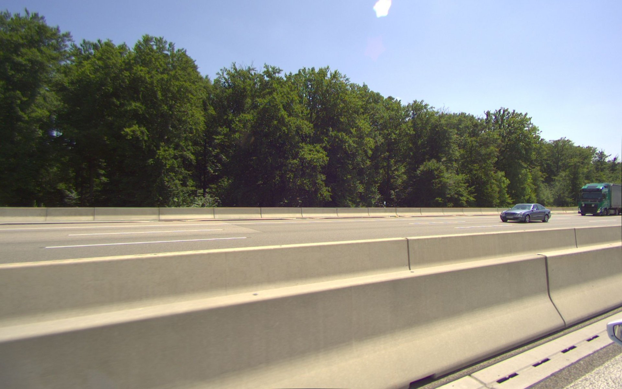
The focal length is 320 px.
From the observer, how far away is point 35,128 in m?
35.5

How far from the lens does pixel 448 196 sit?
212 ft

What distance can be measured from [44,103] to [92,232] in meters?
31.0

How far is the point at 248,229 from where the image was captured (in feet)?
49.5

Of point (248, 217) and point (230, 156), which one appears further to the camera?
point (230, 156)

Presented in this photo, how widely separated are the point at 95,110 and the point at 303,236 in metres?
38.1

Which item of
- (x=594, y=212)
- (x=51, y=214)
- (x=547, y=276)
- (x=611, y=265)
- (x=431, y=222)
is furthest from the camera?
(x=594, y=212)

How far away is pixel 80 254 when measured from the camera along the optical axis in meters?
8.04

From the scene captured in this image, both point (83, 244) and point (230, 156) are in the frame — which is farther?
point (230, 156)

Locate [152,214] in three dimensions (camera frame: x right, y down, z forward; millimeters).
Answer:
(-10422, 1113, 20653)

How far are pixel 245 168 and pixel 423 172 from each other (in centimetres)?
3683

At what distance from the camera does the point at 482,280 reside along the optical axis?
331 cm

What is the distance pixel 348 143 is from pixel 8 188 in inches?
1616

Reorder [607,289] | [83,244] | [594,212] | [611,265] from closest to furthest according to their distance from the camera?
[607,289] → [611,265] → [83,244] → [594,212]

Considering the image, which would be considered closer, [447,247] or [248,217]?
[447,247]

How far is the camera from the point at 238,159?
148 ft

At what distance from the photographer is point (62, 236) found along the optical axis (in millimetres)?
11527

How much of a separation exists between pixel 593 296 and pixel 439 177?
6067 cm

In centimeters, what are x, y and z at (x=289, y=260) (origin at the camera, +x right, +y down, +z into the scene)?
(-31, 79, 413)

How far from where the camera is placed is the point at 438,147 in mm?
72616

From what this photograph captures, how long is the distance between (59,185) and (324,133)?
6433 centimetres

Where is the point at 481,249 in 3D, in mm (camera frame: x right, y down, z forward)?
(3304, 994, 6271)

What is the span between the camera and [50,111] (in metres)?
37.4
